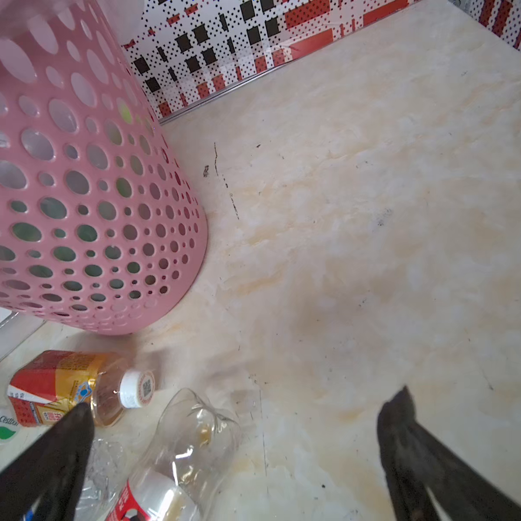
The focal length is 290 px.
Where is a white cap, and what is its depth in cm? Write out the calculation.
Location: (139, 380)
Edges: (120, 387), (153, 391)
Size in pixels = √((153 − 120)² + (391 − 387)²) = 33 px
True size ≈ 3.0 cm
Distance from the camera = focal length × true size ÷ size in pixels = 290 × 3.0 ÷ 33 = 26.4 cm
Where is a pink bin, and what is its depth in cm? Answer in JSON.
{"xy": [50, 198], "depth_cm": 17.3}
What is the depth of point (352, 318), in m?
0.262
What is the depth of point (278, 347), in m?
0.270
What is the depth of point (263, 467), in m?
0.230
